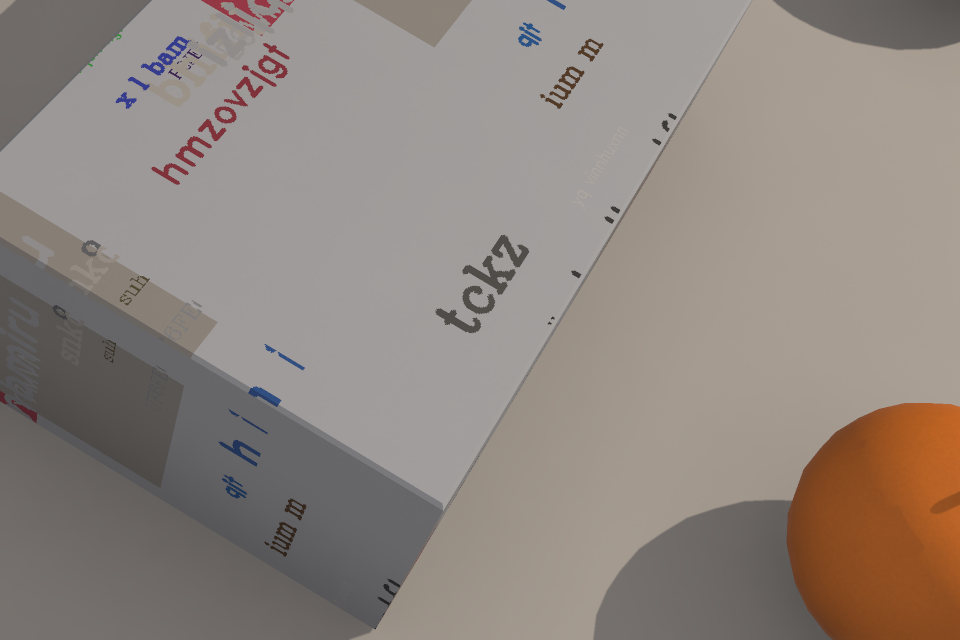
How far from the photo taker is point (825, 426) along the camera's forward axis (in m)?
0.401

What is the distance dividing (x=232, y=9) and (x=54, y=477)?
0.350 ft

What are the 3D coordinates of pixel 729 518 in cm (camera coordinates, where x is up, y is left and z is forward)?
(-4.7, -5.9, 37.9)

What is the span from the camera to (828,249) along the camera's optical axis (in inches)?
17.07

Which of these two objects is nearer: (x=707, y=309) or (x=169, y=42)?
(x=169, y=42)

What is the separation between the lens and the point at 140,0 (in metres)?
0.415

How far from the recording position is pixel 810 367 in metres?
0.410

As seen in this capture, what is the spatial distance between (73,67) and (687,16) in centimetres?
15.2

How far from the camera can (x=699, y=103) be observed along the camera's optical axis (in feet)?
1.477

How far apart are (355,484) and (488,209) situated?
0.067 meters

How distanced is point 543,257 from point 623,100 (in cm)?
5.1

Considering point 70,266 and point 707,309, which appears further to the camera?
point 707,309

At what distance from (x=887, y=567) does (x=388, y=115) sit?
140 millimetres

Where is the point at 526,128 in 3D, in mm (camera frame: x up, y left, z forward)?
(41, -10, 346)

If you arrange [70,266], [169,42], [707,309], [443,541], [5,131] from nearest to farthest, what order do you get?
[70,266]
[169,42]
[443,541]
[5,131]
[707,309]

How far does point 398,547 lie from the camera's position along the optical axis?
0.309 meters

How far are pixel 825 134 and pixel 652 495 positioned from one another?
13.7 centimetres

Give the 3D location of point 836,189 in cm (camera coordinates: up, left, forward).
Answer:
(3.7, -10.0, 44.7)

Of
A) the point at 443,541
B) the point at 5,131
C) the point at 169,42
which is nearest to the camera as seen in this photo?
the point at 169,42

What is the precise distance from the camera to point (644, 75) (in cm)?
36.4

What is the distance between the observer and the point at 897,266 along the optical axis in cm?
43.7

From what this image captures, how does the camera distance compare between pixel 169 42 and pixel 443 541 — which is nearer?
pixel 169 42

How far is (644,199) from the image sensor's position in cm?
42.5
